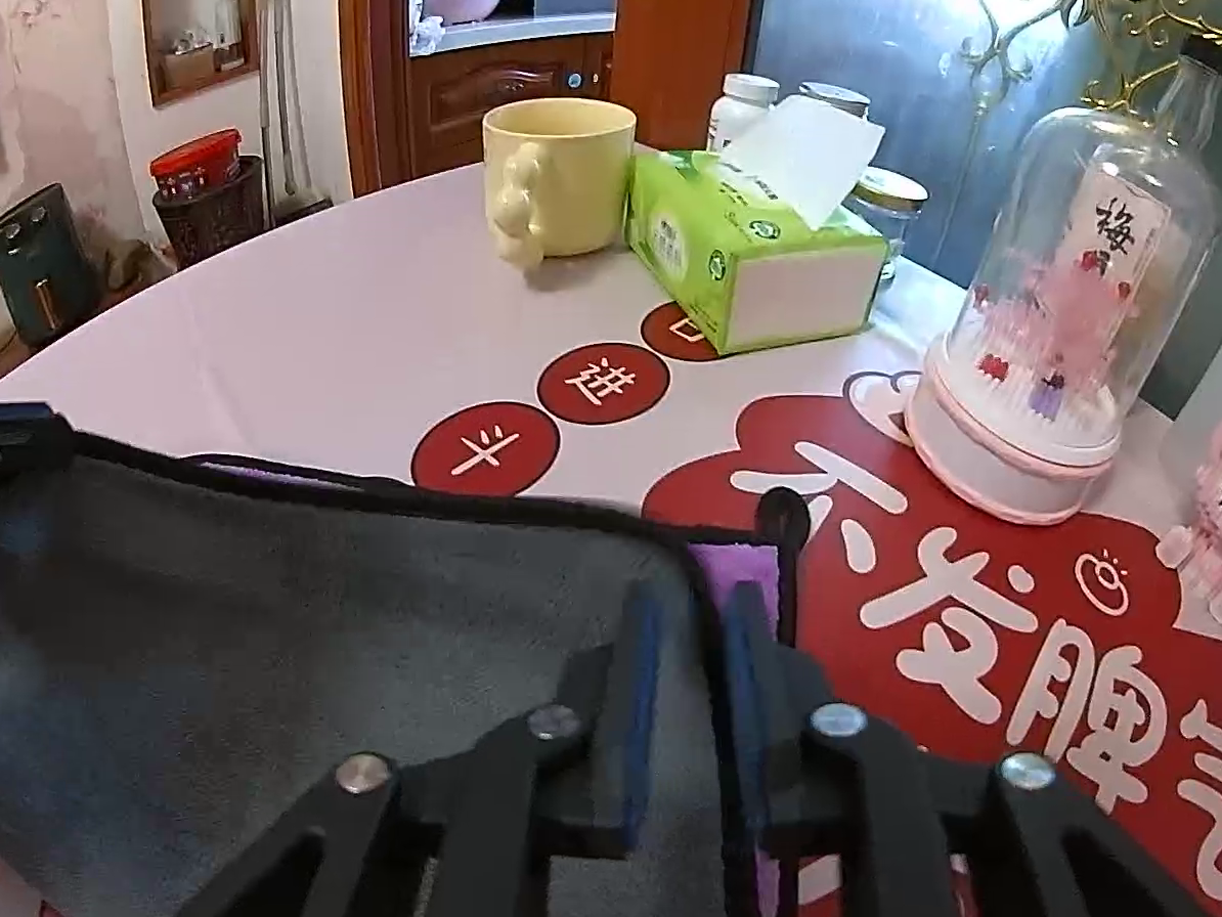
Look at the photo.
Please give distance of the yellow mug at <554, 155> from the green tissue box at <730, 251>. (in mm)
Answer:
Approximately 120 millimetres
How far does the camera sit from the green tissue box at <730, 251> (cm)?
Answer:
Approximately 27.9 centimetres
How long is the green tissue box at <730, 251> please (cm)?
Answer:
Approximately 15.3 centimetres
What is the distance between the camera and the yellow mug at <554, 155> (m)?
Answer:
Approximately 0.312 metres
